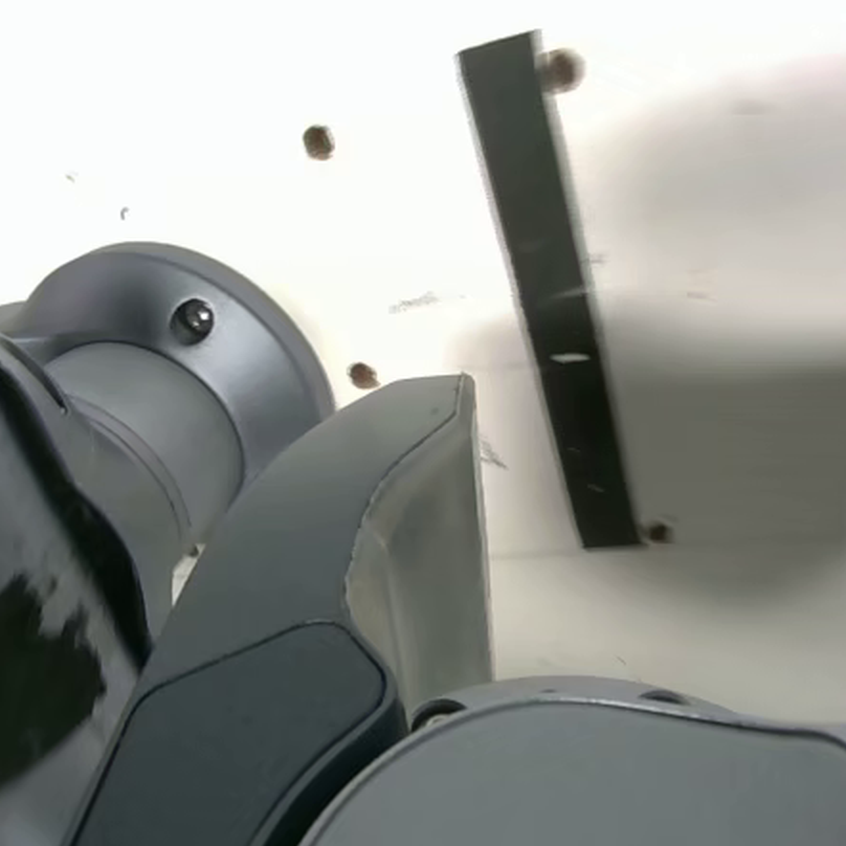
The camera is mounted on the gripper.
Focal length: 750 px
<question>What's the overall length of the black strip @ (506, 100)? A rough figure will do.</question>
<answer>148 millimetres</answer>
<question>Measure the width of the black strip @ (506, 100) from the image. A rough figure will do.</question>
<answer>19 millimetres</answer>
